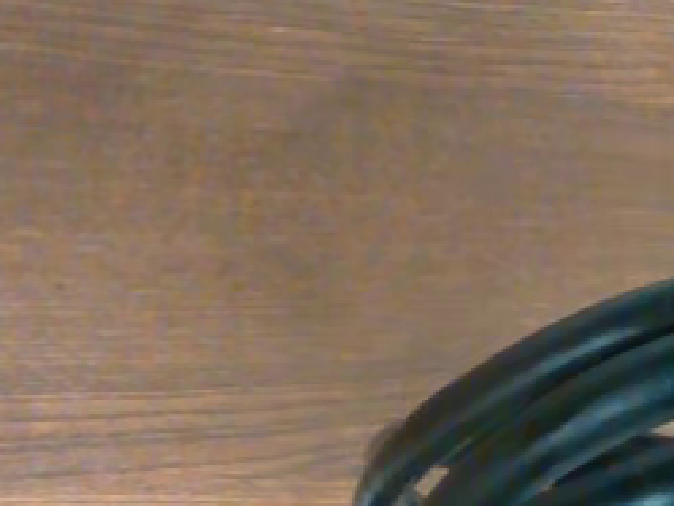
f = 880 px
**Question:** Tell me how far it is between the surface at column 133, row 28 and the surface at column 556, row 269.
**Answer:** about 21.0 cm

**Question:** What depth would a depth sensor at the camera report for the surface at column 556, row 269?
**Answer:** about 37.9 cm

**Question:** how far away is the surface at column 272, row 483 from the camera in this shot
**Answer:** about 35.4 cm

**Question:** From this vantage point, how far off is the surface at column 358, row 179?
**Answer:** about 38.1 cm

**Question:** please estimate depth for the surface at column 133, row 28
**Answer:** about 38.8 cm

